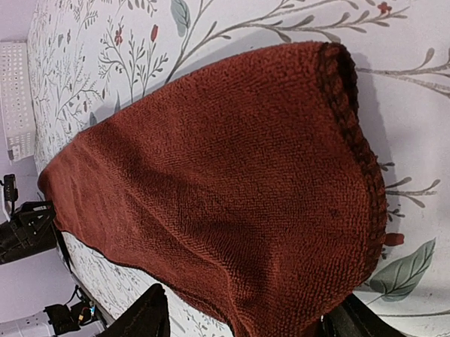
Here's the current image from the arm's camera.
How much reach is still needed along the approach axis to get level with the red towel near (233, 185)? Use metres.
It's 0.031 m.

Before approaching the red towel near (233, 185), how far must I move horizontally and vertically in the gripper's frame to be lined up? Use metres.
Shift 0.005 m left and 0.034 m up.

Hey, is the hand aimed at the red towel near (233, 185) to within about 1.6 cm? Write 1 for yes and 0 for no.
0

